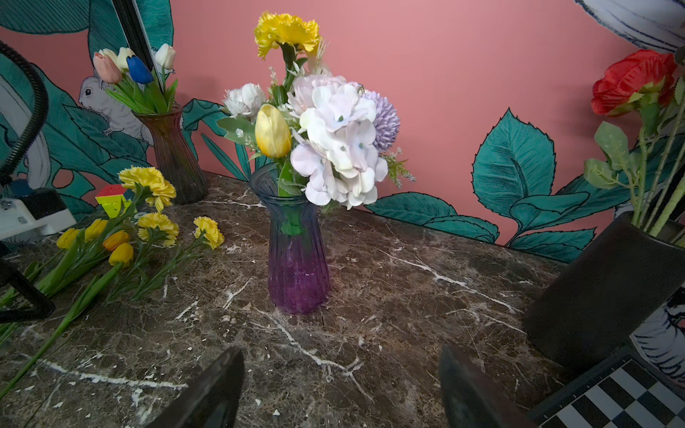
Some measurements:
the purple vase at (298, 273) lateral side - Left
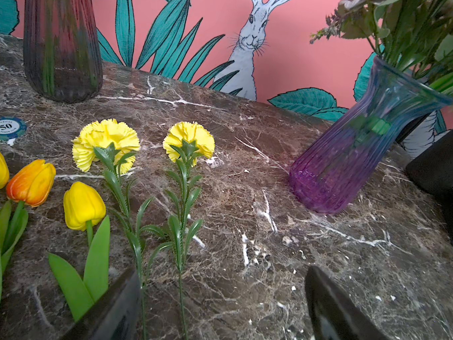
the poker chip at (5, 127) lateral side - Left
